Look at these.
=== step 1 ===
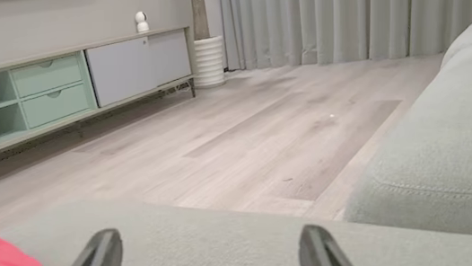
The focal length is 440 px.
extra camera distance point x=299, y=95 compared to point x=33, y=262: 2.41 meters
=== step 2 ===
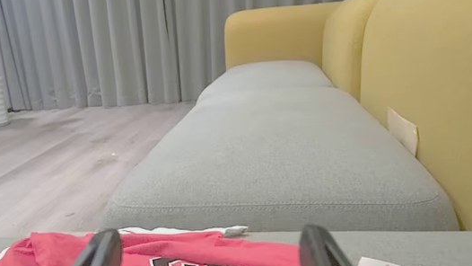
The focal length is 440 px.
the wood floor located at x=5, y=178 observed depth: 1.97 meters
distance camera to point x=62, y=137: 2.83 meters
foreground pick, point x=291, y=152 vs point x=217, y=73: point x=291, y=152
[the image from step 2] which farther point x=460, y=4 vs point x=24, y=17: point x=24, y=17
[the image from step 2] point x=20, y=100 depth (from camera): 4.02 meters
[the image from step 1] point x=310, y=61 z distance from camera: 3.96 meters
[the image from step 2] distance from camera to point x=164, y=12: 3.77 meters
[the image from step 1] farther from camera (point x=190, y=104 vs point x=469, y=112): point x=190, y=104
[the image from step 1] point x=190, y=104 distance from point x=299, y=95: 0.74 meters
